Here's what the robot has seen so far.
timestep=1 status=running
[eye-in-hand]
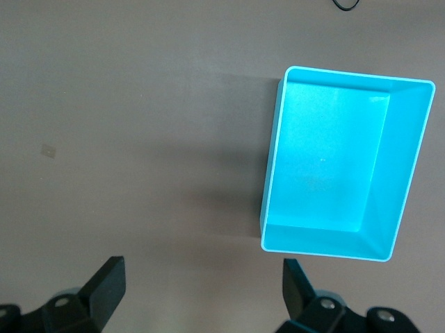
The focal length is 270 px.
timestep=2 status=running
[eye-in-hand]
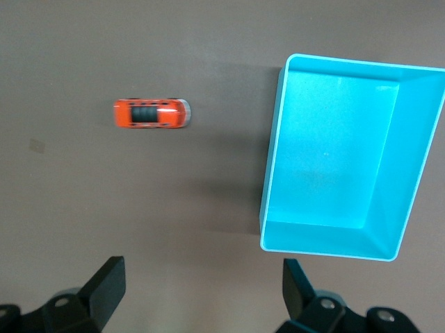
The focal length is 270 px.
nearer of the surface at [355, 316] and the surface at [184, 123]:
surface at [355, 316]
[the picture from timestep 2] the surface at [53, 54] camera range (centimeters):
48
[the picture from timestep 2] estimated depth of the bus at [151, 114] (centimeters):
43
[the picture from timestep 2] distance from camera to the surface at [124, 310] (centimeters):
62
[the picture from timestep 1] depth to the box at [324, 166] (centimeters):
55
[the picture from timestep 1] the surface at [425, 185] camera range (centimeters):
56
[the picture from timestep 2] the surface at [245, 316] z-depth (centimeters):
62
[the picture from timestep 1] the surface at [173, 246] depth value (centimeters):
59
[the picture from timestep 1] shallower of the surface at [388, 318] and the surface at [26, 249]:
surface at [388, 318]
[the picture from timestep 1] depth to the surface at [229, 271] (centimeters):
60
